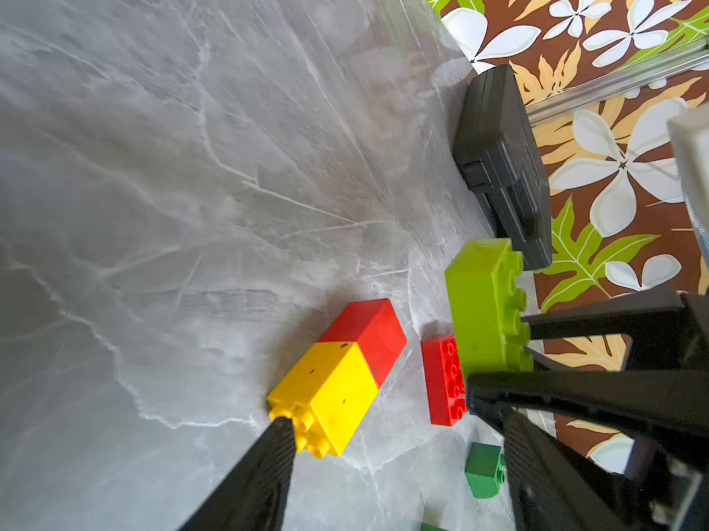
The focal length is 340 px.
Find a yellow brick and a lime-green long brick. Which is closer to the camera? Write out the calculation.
Yellow brick: pixel (326, 393), depth ~ 15.8 cm
Lime-green long brick: pixel (487, 302), depth ~ 12.5 cm
Comparison: 12.5 < 15.8
Answer: lime-green long brick
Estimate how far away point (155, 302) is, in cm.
13.2
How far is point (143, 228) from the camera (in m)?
0.133
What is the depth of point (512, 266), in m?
0.137
